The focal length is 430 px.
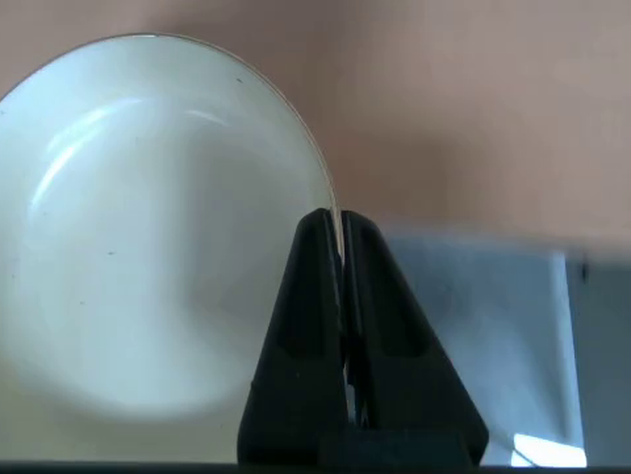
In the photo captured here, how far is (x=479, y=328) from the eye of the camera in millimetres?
878

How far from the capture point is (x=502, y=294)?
0.868 m

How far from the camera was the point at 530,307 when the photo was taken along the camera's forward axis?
850 millimetres

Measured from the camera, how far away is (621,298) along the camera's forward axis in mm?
488

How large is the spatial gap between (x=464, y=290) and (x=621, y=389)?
389 millimetres

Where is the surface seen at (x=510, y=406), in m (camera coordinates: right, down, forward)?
(0.384, 0.333, 0.850)

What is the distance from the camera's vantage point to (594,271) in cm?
56.4

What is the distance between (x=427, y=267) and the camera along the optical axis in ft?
3.008

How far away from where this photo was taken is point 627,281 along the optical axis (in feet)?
1.527

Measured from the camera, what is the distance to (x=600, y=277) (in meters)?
0.546

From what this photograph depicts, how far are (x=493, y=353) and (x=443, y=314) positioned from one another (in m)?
0.121

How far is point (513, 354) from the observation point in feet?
2.802

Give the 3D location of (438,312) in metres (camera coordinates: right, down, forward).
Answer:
(0.257, 0.158, 0.906)

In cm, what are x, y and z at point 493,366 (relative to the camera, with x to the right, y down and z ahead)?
(35.5, 25.9, 86.4)
